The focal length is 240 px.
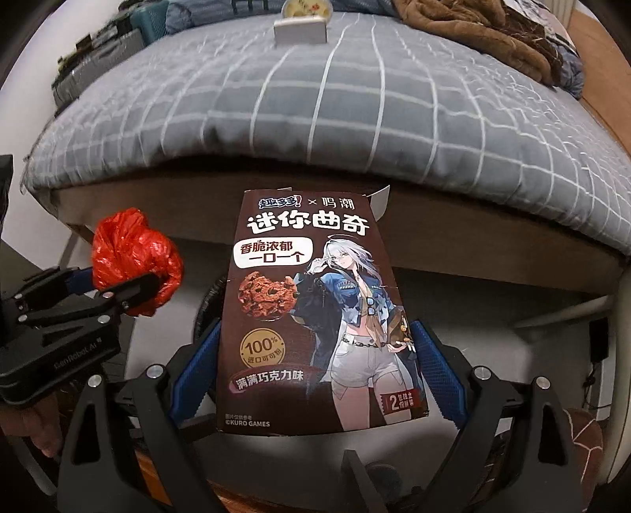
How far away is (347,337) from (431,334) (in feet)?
0.126

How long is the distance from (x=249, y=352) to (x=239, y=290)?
1.26 inches

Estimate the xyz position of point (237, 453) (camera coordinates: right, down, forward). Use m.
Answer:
(-0.216, 0.503, 0.442)

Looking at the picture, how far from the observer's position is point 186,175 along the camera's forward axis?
0.256m

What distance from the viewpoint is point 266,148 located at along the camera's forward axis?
18.6cm

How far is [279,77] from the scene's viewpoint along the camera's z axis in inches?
6.69

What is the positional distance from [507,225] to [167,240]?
0.356 m

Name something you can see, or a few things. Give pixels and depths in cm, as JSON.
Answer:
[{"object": "brown cookie box", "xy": [311, 315], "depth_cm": 10.8}]

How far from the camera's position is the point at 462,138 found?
164mm

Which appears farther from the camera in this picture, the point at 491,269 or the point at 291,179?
the point at 491,269

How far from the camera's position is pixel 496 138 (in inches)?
6.22

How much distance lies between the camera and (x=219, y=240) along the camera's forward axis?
1.298 feet

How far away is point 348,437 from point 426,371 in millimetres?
546

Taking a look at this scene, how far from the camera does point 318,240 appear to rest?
0.138m

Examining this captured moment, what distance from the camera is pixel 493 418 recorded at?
0.045 meters

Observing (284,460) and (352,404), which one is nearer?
(352,404)

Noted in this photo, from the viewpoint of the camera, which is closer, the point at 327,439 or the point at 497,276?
the point at 497,276

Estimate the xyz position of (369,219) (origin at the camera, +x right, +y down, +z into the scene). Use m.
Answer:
(0.031, -0.024, 0.156)
